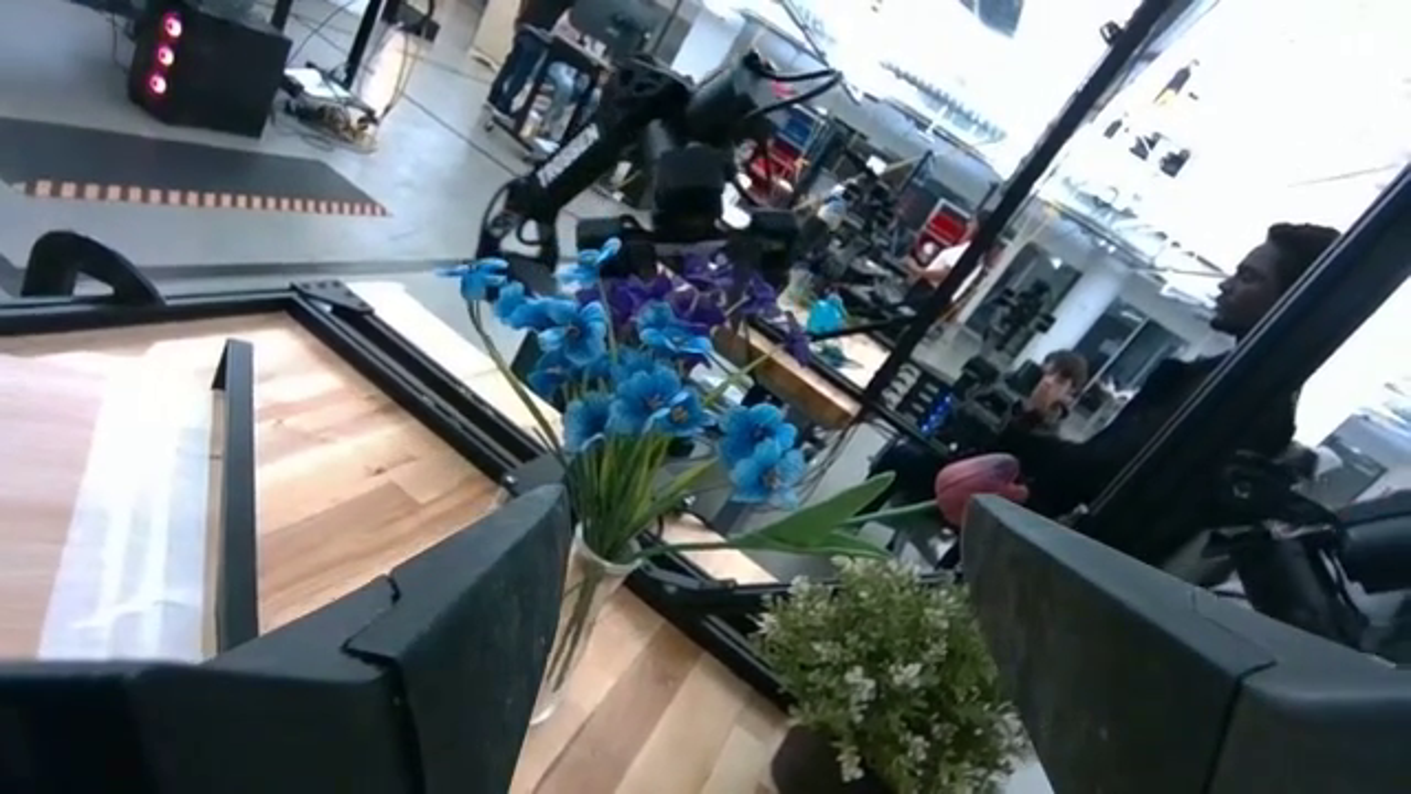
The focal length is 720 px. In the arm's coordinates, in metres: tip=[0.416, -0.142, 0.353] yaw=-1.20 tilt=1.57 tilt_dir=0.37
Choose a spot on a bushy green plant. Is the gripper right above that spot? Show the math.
Bushy green plant: at (874, 651)
Where the gripper would land: below the image
Gap right in the image ~ 0.226 m
Gap up in the image ~ 0.297 m
Image right, in the arm's axes = (cos(yaw), sin(yaw)) = (cos(-1.20), sin(-1.20)) = (0.362, -0.932)
Image up, in the arm's axes = (-sin(yaw), cos(yaw)) = (0.932, 0.362)
Move = gap right * image right + gap up * image up = 0.226 * (0.362, -0.932) + 0.297 * (0.932, 0.362) = (0.359, -0.103) m
Goal = tip + move = (0.416, -0.142) + (0.359, -0.103) = (0.775, -0.245) m
Distance to move = sqrt(0.359**2 + (-0.103)**2) = 0.373 m
Lined up (within 0.02 m)? 0.373 >= 0.02, so no
